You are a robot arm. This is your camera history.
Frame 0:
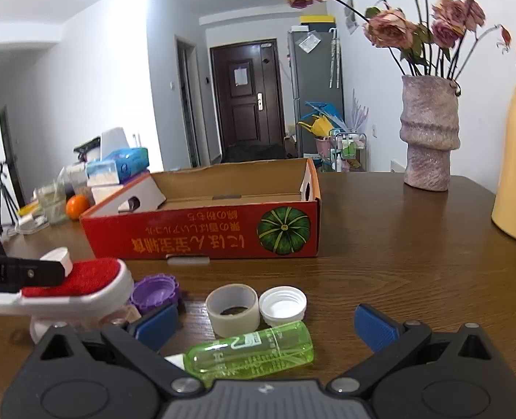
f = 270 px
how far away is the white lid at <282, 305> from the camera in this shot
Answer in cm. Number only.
22
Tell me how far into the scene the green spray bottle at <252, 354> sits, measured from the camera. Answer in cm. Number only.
16
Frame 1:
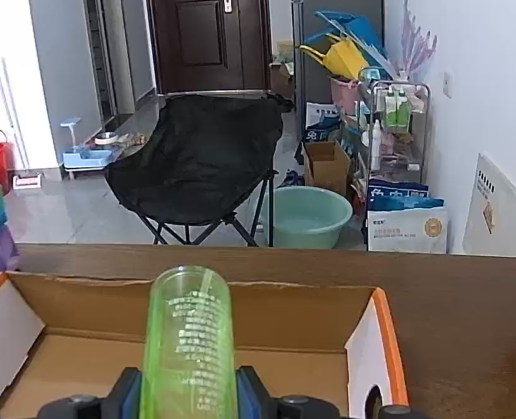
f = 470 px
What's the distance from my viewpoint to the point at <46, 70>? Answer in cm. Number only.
253
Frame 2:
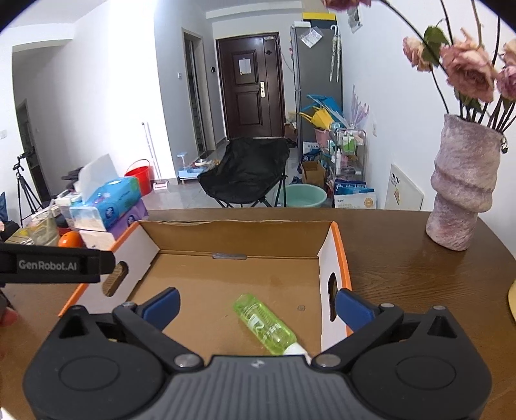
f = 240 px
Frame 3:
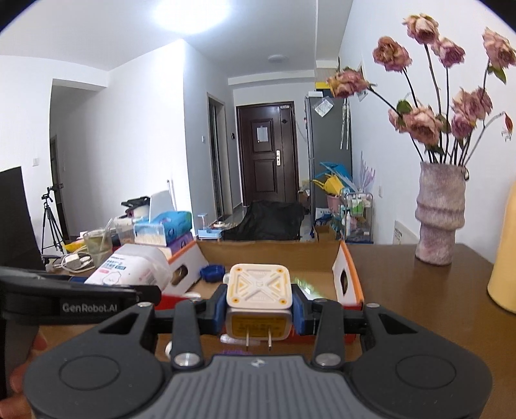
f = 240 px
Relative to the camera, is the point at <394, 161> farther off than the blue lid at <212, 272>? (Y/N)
Y.
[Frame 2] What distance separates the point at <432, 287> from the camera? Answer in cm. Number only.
29
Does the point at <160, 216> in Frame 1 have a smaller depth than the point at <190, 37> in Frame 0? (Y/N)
Y.
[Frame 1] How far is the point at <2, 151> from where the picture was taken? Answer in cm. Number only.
256
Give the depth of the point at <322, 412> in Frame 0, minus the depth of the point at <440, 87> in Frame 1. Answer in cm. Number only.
-167
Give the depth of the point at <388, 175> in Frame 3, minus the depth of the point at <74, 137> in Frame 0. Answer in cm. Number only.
-129
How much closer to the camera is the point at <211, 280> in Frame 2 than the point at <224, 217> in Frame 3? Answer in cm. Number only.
367
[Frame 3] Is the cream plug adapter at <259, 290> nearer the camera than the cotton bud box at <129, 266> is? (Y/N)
Y.
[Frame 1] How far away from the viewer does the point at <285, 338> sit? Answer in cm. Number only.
38
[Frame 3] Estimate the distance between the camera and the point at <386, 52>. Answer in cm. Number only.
30
